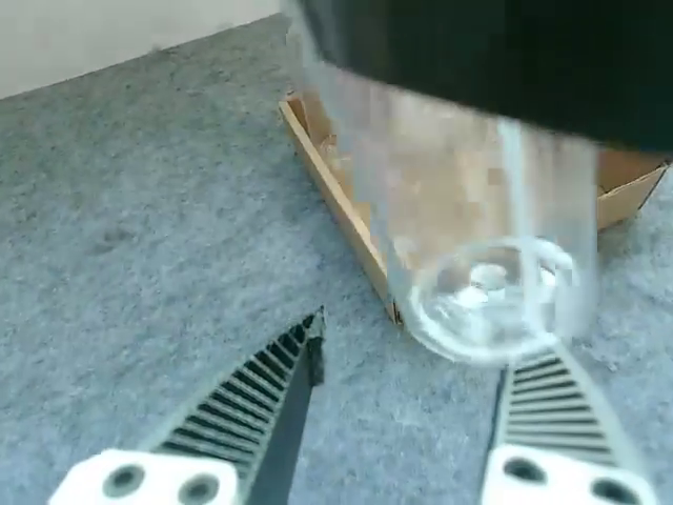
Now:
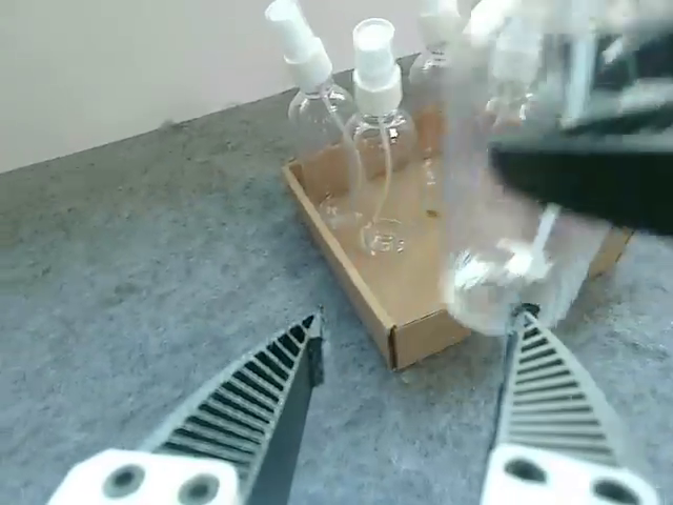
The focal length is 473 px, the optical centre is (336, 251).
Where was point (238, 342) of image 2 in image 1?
[235, 292]
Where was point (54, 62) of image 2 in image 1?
out of view
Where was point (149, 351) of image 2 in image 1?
[143, 302]
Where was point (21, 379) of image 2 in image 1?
[12, 329]
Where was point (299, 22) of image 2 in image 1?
out of view
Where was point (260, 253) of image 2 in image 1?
[257, 195]
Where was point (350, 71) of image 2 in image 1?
out of view
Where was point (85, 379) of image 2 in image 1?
[78, 330]
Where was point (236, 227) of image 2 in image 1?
[230, 168]
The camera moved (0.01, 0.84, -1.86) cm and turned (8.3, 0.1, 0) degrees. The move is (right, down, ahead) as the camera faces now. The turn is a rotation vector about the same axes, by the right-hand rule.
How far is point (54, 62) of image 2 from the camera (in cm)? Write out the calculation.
In image 1: out of view, so can't triangulate
Depth ≈ 39.6 cm
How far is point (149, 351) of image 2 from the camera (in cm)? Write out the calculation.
In image 1: (143, 302)
Lens distortion: small
Without the rotation = (143, 302) rotated by (-8.3, -0.1, 0) degrees = (137, 373)
Parallax in y = 373 − 351 = 22 px
Pixels from centre = 373 − 251 = 122 px
Depth = (focal length × move down − pixels from centre × move ahead) ÷ parallax = (473 × 0.84 − 122 × (-1.86)) ÷ 22 = (397.32 − (-226.92)) ÷ 22 = 624.24 ÷ 22 = 28.4 cm
